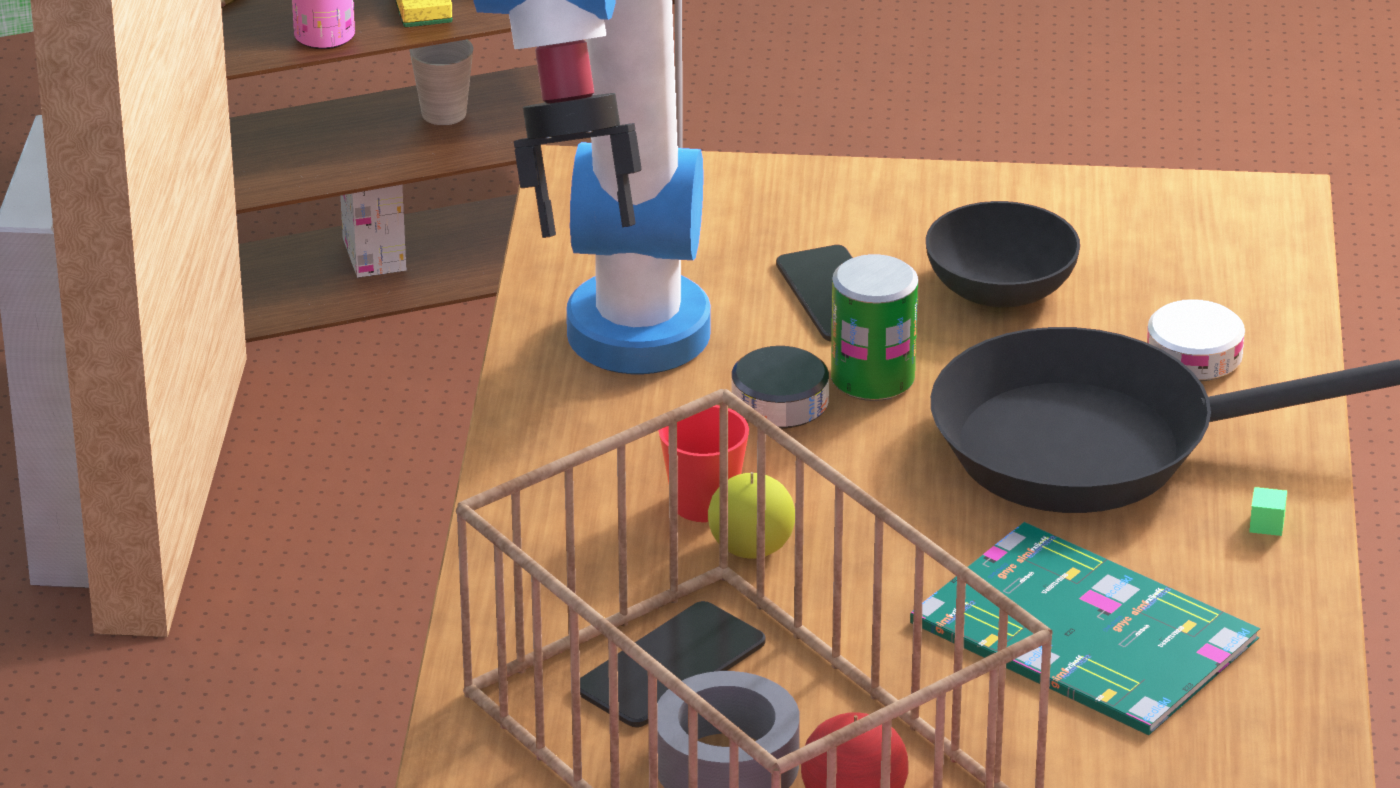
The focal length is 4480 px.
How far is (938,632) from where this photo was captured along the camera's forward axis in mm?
3641

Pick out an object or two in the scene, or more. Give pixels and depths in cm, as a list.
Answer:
- can (782, 384): 387.9 cm
- book (1098, 627): 363.5 cm

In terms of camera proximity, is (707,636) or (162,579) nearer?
(707,636)

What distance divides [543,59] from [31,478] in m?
1.72

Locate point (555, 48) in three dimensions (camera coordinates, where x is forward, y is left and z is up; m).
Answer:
(3.559, 0.115, 0.274)

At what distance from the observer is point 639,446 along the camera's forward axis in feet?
12.68

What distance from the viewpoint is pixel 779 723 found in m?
3.47

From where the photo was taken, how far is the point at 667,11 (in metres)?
3.75

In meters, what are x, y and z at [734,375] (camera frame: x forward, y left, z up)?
(3.894, -0.030, 0.016)

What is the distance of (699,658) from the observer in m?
3.61

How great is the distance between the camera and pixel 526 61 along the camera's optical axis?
6.20 m

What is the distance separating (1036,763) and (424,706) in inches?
19.78

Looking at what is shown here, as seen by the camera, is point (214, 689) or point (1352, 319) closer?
point (214, 689)

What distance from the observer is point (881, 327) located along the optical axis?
3.87m

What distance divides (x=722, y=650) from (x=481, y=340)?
2.06m

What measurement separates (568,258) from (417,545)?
1226 mm

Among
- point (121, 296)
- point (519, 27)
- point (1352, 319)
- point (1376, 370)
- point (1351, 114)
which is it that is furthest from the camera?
point (1351, 114)

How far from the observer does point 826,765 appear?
11.197 ft
